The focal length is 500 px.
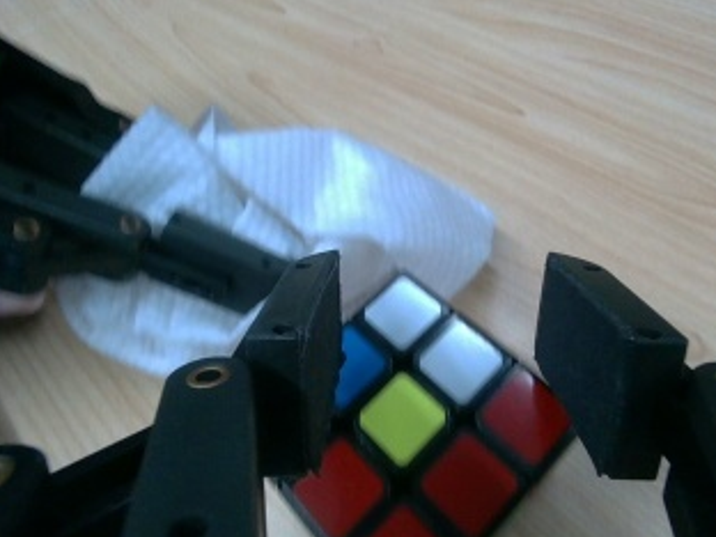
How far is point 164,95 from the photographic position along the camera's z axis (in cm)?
29.1

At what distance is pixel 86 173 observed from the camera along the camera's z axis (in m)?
0.15

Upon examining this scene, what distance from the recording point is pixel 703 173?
7.53 inches

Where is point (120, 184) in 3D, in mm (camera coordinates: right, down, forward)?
(-64, -23, 140)

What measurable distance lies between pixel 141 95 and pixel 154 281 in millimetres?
186

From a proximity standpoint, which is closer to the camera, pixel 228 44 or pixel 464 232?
pixel 464 232

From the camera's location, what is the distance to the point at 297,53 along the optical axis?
0.953 ft

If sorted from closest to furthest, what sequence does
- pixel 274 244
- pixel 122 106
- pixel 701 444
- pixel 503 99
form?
1. pixel 701 444
2. pixel 274 244
3. pixel 503 99
4. pixel 122 106

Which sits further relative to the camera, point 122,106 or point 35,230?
point 122,106

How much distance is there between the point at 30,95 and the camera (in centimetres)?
14.6

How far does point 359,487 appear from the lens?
0.10 m

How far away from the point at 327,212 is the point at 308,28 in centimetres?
19.5

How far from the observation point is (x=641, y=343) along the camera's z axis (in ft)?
0.22

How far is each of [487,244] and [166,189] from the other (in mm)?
109

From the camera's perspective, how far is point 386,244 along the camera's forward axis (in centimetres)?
15.6

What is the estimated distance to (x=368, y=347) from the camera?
13.4cm

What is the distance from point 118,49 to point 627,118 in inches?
12.05

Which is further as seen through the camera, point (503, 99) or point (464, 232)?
point (503, 99)

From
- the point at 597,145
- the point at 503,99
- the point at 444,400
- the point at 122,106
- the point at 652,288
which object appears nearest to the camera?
the point at 444,400

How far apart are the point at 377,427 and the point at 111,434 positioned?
11.0 centimetres

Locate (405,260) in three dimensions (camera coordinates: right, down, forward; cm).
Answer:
(1.5, -0.3, 15.9)

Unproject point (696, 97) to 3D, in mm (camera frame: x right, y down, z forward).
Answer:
(153, -77, 214)

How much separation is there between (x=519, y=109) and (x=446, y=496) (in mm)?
182
